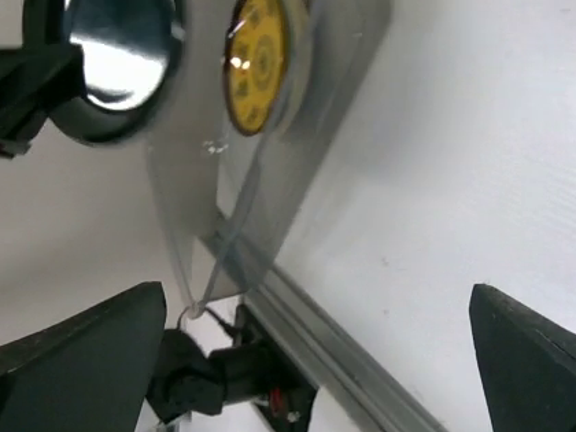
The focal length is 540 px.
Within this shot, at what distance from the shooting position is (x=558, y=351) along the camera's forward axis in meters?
0.089

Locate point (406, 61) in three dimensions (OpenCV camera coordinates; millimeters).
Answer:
(89, -116, 400)

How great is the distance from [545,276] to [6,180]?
655 mm

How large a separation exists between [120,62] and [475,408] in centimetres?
33.2

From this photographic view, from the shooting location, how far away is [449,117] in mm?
360

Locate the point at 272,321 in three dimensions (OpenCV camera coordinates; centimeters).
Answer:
(-1.7, 12.0, 61.2)

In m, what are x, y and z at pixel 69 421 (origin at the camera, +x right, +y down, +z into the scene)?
(-0.040, 0.037, 0.100)

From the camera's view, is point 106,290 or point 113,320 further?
point 106,290

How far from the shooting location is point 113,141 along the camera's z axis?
363mm

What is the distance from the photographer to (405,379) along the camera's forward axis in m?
0.408

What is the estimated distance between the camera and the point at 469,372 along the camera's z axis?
0.346 m

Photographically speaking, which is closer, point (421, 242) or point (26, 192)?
point (421, 242)

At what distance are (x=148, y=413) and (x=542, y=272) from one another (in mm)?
393

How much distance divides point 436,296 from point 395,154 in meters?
0.114

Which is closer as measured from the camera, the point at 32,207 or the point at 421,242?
the point at 421,242

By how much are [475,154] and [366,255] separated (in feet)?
0.470

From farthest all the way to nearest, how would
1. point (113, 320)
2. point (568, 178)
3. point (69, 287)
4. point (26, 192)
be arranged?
point (69, 287)
point (26, 192)
point (568, 178)
point (113, 320)

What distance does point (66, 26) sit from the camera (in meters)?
0.394

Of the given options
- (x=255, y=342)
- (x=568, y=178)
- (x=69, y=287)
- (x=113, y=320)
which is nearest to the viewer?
(x=113, y=320)

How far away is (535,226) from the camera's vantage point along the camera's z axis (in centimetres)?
29.8

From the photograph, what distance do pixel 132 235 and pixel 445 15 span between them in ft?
1.893

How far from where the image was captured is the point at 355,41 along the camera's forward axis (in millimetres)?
460

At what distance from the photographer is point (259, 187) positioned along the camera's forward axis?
63.6cm
